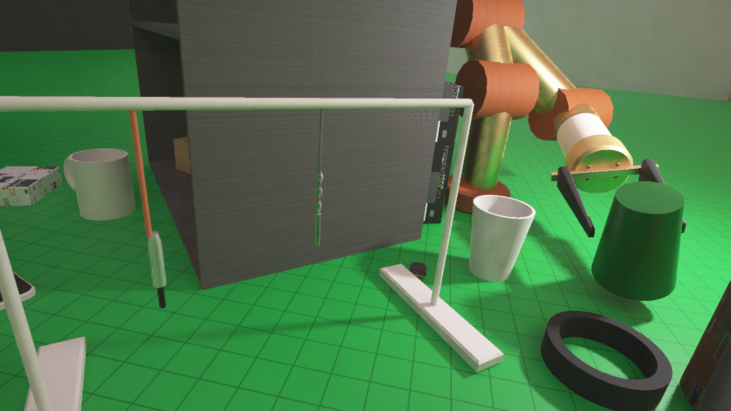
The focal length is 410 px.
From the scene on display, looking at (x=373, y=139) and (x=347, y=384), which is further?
(x=373, y=139)

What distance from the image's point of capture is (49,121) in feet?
3.22

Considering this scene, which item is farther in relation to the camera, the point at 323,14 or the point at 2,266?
the point at 323,14

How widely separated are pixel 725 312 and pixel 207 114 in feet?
1.44

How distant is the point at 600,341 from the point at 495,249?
132mm

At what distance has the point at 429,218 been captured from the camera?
610 millimetres

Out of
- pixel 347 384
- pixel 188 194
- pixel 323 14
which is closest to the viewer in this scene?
pixel 347 384

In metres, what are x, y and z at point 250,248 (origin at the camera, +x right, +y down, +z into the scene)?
(-0.121, 0.045, 0.428)

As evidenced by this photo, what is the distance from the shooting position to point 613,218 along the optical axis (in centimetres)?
41.5

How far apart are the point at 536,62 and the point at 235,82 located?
489 millimetres

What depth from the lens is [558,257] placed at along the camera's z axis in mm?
549

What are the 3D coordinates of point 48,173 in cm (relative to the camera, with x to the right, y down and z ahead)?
(-46.9, -4.8, 60.1)

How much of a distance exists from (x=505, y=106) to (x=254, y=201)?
1.324 feet

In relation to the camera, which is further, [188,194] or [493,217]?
[188,194]

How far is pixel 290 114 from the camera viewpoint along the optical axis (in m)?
0.40

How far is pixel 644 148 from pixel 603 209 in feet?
2.36

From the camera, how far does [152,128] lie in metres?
0.73

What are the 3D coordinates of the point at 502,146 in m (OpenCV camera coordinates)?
(0.219, -0.094, 0.647)

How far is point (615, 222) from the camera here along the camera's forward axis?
41.2 centimetres

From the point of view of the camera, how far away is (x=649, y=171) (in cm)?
49.6

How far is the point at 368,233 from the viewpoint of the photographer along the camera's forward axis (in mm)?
509

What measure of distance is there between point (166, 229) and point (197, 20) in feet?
0.98

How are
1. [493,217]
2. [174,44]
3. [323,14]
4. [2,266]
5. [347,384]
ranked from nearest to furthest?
[2,266] → [347,384] → [323,14] → [493,217] → [174,44]
